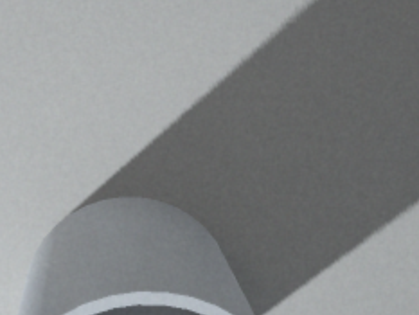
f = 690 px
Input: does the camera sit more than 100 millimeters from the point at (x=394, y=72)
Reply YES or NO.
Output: YES
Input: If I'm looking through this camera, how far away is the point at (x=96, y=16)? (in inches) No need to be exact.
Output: 8 inches from the camera.
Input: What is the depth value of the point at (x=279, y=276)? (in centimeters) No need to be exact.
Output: Roughly 24 centimeters.
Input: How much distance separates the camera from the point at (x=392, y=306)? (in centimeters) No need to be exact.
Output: Somewhere near 25 centimeters.
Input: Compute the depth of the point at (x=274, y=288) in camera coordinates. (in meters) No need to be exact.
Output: Looks like 0.24 meters.
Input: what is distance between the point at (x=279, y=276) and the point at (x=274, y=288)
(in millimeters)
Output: Roughly 5 millimeters in a straight line.
